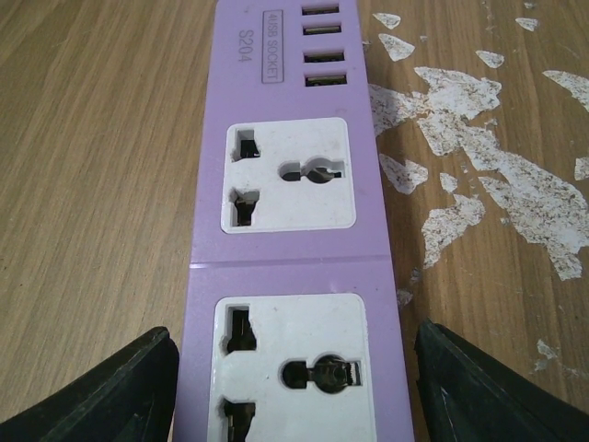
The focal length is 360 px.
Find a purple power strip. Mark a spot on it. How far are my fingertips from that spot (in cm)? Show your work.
Where the fingertips would meet: at (297, 346), depth ~ 9.6 cm
Purple power strip: at (262, 87), depth ~ 10.8 cm
Ahead = object depth - fingertip depth = 10.8 - 9.6 = 1.2 cm
Right of the fingertips ~ -1.0 cm
Down from the fingertips ~ -7.3 cm
Straight-line distance = sqrt(ahead**2 + right**2 + down**2) = sqrt(1.2**2 + (-1.0)**2 + (-7.3)**2) = 7.5 cm
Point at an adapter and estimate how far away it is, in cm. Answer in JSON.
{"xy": [291, 356], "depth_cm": 7.7}
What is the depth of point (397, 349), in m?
0.077
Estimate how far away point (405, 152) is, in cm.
13.1
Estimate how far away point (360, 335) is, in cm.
7.8
